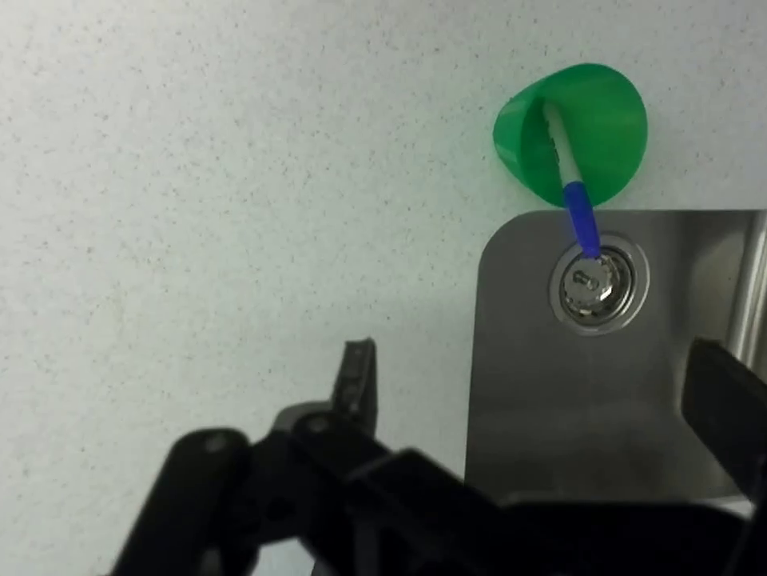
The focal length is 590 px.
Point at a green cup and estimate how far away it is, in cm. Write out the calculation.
Location: (594, 94)
Endpoints: (518, 179), (637, 93)
Size in pixels = √((637 − 518)² + (179 − 93)²) = 147 px
True size ≈ 8.0 cm
Distance from the camera = focal length × true size / size in pixels = 590 × 8.0 / 147 = 32.1 cm
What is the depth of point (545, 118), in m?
0.377
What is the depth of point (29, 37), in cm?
32.2
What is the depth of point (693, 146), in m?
0.427
